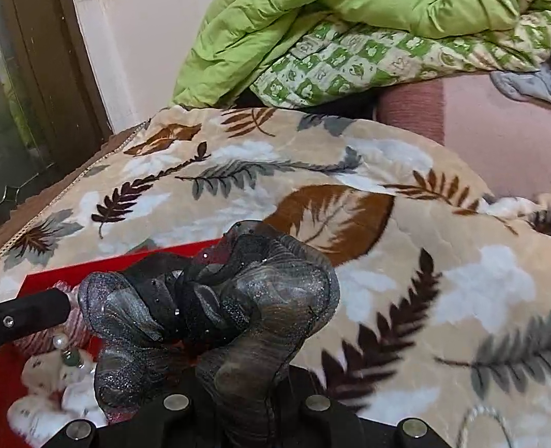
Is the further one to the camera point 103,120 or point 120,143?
point 103,120

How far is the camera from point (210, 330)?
90 millimetres

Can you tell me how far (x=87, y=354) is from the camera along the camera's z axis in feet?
0.671

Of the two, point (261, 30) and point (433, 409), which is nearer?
point (433, 409)

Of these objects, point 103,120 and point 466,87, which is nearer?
point 466,87

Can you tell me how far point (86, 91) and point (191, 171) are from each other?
71.2cm

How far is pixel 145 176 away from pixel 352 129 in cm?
30.9

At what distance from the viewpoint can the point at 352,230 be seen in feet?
1.018

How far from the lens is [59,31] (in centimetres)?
67.3

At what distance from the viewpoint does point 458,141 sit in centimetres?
36.8

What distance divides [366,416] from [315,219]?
0.198 m

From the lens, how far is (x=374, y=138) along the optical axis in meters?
0.396

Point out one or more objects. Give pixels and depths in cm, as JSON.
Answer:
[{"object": "blanket", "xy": [479, 288], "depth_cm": 24.7}, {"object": "grey-black glittery scrunchie", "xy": [215, 309], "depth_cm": 9.0}]

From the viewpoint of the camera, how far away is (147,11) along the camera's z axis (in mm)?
724

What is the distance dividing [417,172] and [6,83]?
0.979 m

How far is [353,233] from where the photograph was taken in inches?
12.23

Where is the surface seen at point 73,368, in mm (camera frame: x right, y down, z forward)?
(-147, 103, 180)

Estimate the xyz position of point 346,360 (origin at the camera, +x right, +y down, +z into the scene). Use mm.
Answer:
(55, 98, 215)
